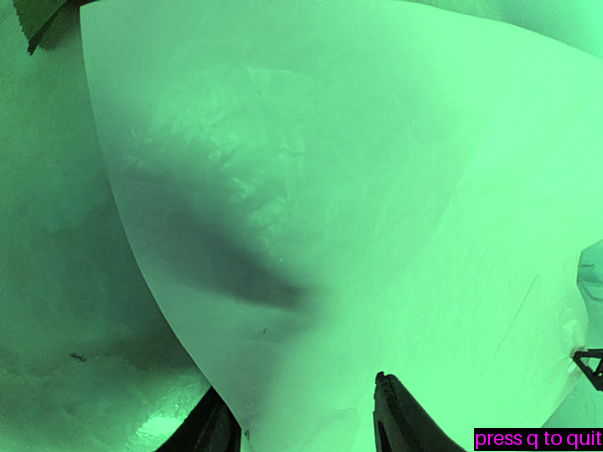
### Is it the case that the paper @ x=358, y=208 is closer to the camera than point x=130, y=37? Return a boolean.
False

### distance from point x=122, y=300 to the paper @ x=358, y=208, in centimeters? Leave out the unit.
9.1

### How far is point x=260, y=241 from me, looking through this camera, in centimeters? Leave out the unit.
11.2

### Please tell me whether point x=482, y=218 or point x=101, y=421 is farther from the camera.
point x=482, y=218

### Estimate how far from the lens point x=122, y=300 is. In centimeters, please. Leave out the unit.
9.3

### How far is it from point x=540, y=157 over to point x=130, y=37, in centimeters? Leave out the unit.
23.5

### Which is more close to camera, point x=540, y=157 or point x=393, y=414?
point x=393, y=414

